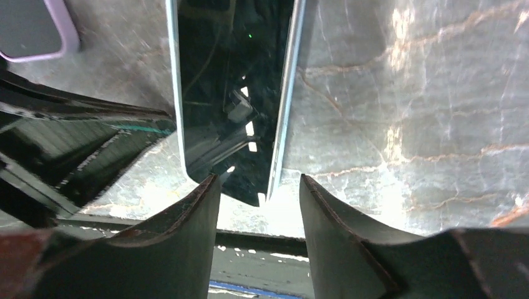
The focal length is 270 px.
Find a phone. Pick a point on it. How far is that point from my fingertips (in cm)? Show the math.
Where the fingertips would meet: at (259, 181), depth ≈ 14.9 cm
Phone: at (236, 37), depth ≈ 15.0 cm
Forward = object depth - fingertip depth = 15.0 - 14.9 = 0.1 cm
Right of the fingertips ≈ -1.3 cm
Down from the fingertips ≈ -8.1 cm
Total distance = √(forward² + right² + down²) = √(0.1² + (-1.3)² + (-8.1)²) = 8.2 cm
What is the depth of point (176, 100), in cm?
18.1
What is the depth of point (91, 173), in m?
0.17
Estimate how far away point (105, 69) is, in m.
0.20
